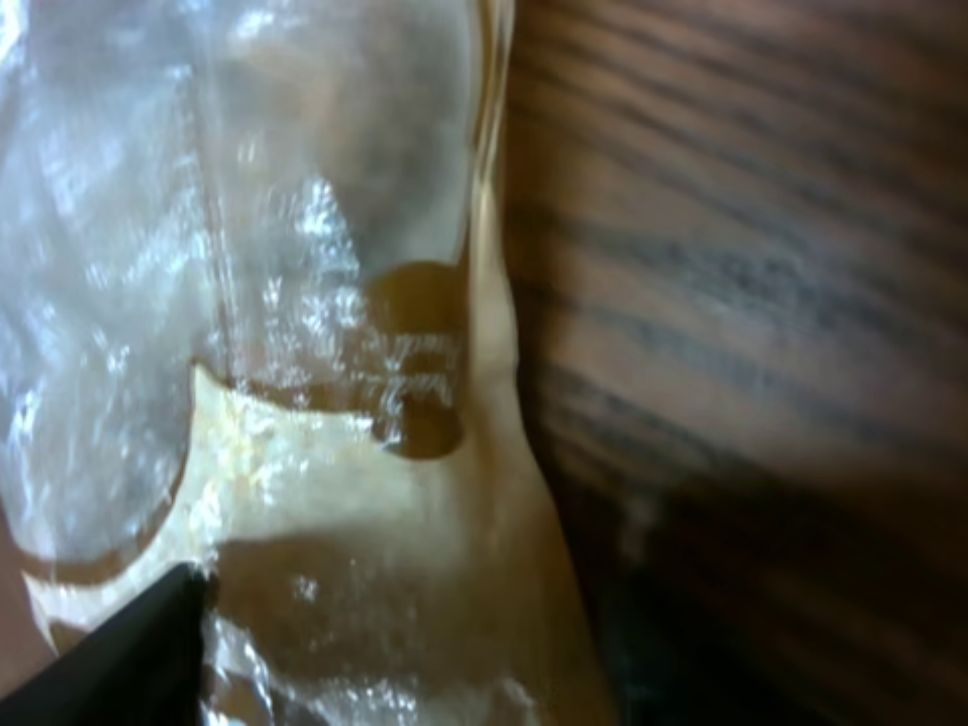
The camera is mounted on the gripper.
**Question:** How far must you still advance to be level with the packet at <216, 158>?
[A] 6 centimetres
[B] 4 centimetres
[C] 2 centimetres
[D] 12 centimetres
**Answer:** C

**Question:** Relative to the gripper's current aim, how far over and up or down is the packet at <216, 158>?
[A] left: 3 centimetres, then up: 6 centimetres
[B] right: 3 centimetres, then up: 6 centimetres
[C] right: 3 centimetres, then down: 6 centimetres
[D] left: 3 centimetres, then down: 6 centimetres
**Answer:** A

